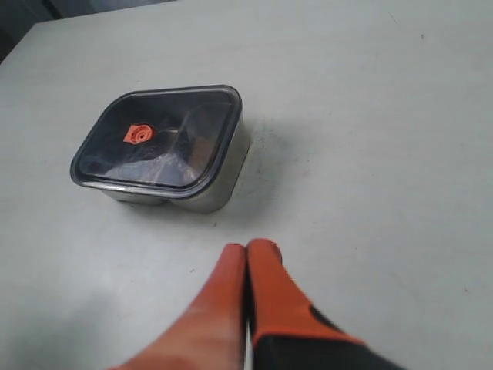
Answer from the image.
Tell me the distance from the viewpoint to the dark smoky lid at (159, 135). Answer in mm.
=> around 467 millimeters
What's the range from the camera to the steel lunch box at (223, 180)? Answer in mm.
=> around 426 millimeters
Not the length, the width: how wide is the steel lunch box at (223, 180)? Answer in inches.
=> around 8.6 inches
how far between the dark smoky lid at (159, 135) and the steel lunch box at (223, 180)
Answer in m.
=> around 0.106 meters
